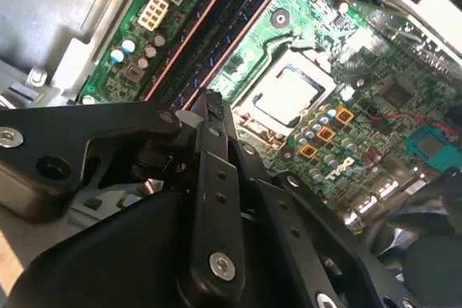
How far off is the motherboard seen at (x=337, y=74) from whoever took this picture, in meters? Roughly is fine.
0.22 m
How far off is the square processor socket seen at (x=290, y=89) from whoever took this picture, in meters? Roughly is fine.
0.22 m
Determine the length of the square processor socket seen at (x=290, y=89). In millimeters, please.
65 mm
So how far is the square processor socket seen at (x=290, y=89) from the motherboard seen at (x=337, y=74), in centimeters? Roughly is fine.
3 cm
